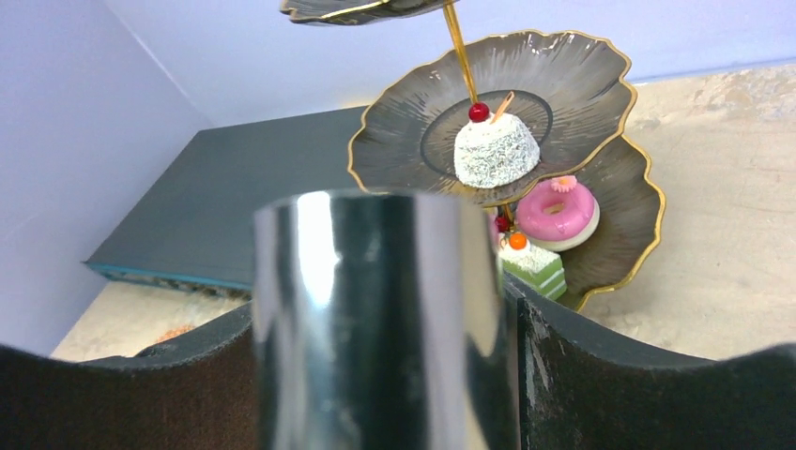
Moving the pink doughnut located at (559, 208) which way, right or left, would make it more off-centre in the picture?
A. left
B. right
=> B. right
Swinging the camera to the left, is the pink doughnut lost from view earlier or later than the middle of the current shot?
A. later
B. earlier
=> B. earlier
